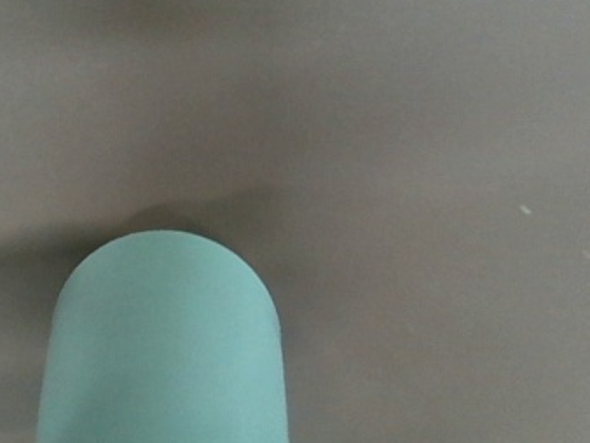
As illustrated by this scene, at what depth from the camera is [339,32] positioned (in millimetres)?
207

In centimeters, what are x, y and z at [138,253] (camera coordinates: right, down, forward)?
(-4.4, 0.9, 18.8)

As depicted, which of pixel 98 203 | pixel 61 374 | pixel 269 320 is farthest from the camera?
pixel 98 203

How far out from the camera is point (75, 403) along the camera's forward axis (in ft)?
0.48

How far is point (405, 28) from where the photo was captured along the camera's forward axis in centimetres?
21.0

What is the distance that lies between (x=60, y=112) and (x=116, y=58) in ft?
0.08

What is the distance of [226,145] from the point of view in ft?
0.71

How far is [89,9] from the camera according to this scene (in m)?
0.19

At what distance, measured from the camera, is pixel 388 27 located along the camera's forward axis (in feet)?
0.68

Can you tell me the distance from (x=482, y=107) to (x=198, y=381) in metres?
0.13

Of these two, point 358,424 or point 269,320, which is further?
point 358,424

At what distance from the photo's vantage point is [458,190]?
236 mm

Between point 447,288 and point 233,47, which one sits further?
point 447,288

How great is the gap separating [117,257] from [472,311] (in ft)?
0.45

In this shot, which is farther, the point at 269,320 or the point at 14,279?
the point at 14,279

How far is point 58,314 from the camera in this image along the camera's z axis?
190 millimetres

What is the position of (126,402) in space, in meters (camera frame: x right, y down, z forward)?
(-0.036, 0.039, 0.141)

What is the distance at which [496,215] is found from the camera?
24.2cm

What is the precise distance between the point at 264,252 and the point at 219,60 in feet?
0.22

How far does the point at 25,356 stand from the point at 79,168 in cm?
7.7

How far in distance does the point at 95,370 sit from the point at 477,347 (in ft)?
0.53

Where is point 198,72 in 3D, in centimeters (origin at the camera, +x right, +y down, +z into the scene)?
(-3.0, -4.5, 20.4)

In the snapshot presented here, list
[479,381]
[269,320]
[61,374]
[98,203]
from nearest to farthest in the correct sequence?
[61,374] → [269,320] → [98,203] → [479,381]
